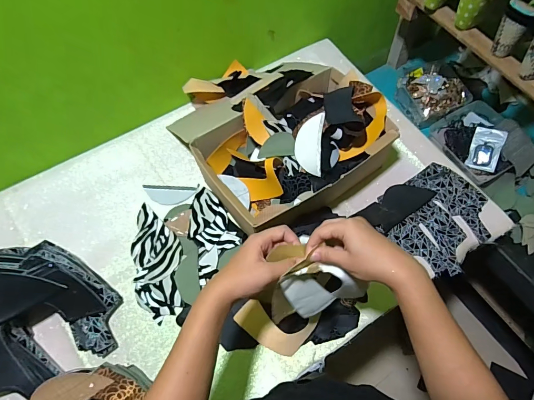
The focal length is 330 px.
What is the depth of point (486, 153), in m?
0.779
